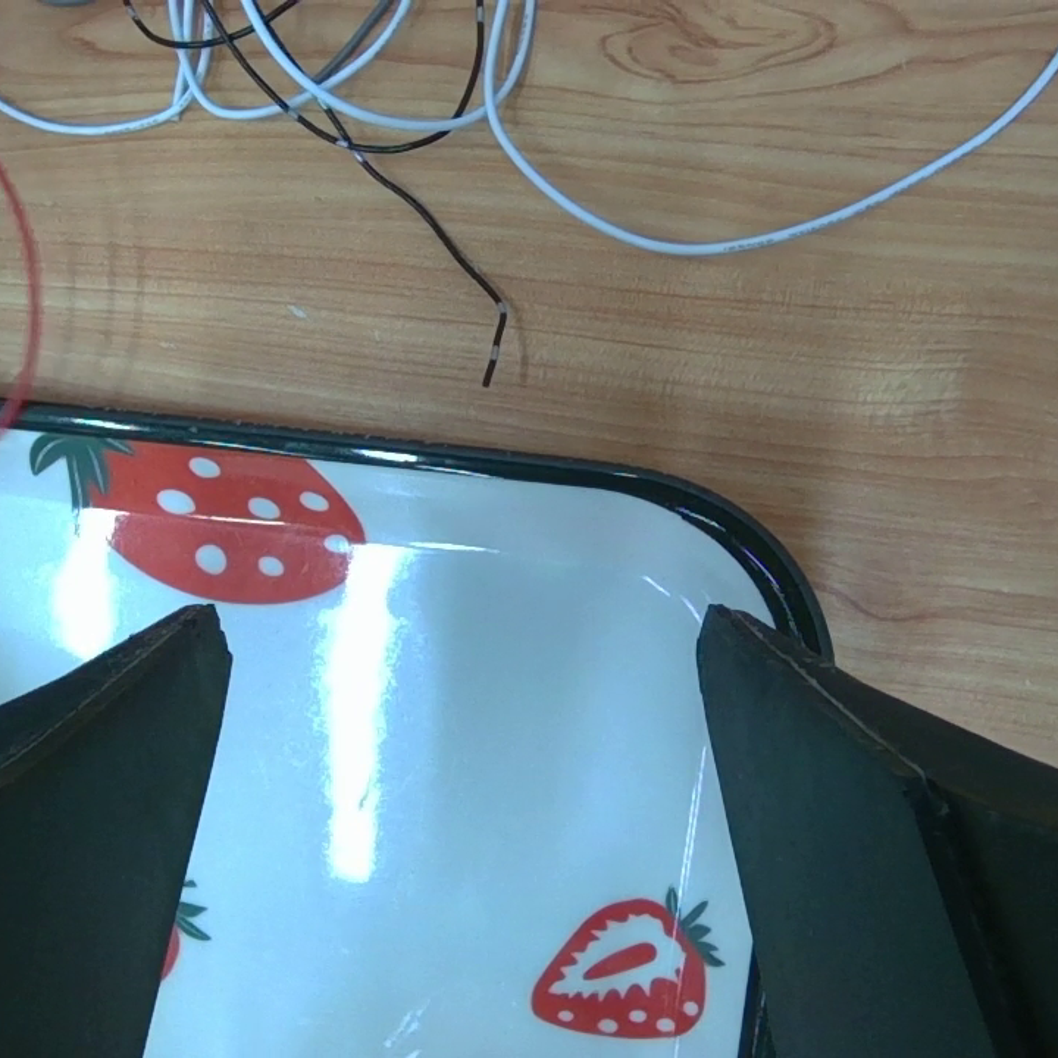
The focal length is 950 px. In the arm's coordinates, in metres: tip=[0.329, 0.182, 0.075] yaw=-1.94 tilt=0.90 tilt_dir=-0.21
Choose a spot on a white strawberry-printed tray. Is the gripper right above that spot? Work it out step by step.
White strawberry-printed tray: pixel (465, 901)
Going straight down, the gripper lands at: (513, 606)
Gap right in the image ≈ -0.012 m
Gap up in the image ≈ -0.066 m
Image right, in the arm's axes = (cos(yaw), sin(yaw)) = (cos(-1.94), sin(-1.94)) = (-0.361, -0.933)
Image up, in the arm's axes = (-sin(yaw), cos(yaw)) = (0.933, -0.361)
Move = gap right × image right + gap up × image up = -0.012 × (-0.361, -0.933) + (-0.066) × (0.933, -0.361) = (-0.057, 0.035) m
Goal = tip + move = (0.329, 0.182) + (-0.057, 0.035) = (0.272, 0.217) m
Length of the move = √((-0.057)² + 0.035²) = 0.067 m
Lined up (within 0.02 m)? 0.067 ≥ 0.02, so no
